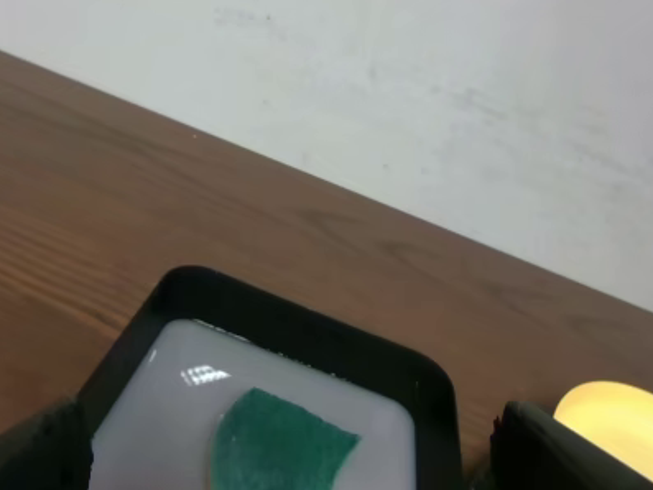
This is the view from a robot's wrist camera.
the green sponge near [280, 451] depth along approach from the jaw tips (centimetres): 11.2
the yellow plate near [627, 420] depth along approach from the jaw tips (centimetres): 20.3
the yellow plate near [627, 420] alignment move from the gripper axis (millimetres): right 231, then down 202
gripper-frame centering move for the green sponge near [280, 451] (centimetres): left 0.6, then down 13.0
